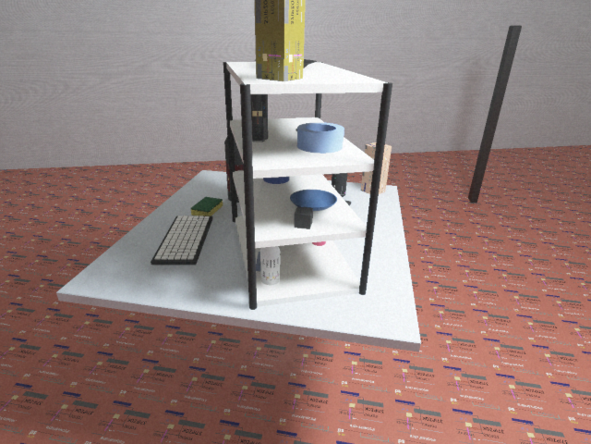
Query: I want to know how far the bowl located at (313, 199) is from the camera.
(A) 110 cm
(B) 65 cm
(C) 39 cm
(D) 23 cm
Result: (A) 110 cm
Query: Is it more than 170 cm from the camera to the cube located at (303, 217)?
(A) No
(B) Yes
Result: (A) No
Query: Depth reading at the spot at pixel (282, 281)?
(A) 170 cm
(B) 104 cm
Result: (B) 104 cm
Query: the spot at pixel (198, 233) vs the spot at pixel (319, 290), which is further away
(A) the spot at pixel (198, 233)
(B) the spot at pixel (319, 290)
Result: (A) the spot at pixel (198, 233)
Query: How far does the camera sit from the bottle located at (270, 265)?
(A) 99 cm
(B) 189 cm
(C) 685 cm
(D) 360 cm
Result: (A) 99 cm
